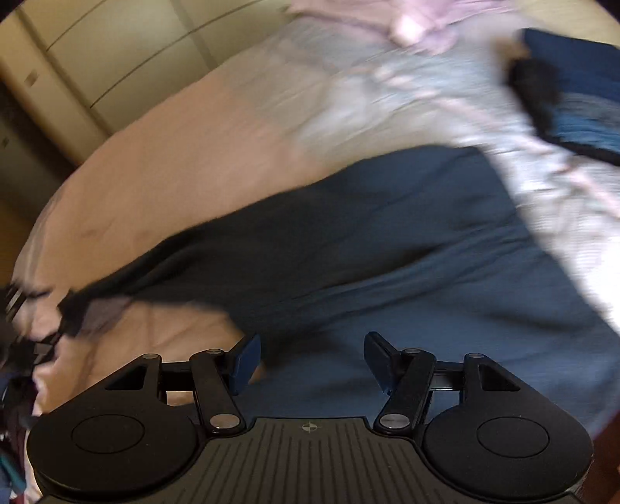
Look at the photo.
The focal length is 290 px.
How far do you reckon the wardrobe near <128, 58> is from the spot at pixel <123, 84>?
19.5 centimeters
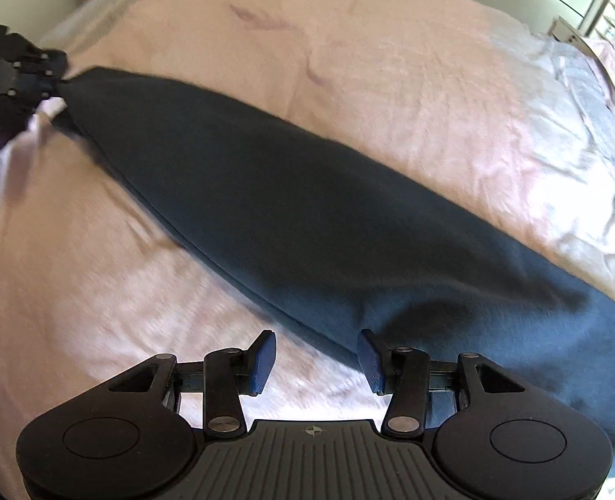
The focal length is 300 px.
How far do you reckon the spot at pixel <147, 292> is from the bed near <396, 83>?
40.4 centimeters
